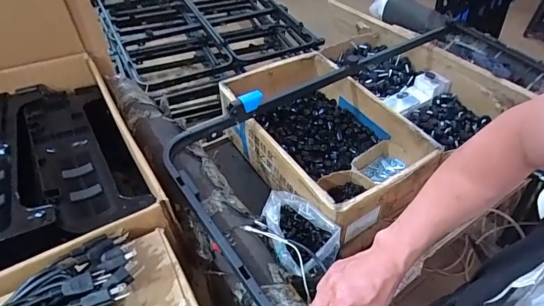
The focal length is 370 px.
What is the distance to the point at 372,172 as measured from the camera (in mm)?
981

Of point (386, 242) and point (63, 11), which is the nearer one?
point (386, 242)

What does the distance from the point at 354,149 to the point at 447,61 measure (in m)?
0.43

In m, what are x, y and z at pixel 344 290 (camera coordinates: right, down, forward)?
(0.096, 0.180, 0.469)

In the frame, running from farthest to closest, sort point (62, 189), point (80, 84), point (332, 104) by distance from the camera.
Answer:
point (332, 104) > point (80, 84) > point (62, 189)

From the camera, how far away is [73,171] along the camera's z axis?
79.8 centimetres

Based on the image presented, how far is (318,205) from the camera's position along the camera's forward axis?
761mm

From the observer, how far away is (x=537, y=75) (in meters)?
1.00

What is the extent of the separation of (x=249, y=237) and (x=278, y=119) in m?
0.52

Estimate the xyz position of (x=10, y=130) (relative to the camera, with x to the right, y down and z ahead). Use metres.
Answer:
(-0.570, -0.049, 0.883)

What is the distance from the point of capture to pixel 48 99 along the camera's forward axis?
95.8 centimetres

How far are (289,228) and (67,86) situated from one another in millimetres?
693

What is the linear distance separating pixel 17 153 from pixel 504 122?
88.3 cm

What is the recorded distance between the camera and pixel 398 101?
1120mm

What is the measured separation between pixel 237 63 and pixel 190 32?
53.6cm

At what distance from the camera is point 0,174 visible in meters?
0.77

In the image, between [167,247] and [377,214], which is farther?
[377,214]

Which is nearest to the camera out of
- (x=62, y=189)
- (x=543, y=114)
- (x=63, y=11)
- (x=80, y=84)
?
(x=543, y=114)

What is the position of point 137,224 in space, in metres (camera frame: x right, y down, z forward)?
(-0.219, 0.120, 0.634)

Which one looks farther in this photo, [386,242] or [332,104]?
[332,104]

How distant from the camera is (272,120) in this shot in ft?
3.74

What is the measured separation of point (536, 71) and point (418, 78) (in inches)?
12.94

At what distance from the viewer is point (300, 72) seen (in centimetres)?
114.8
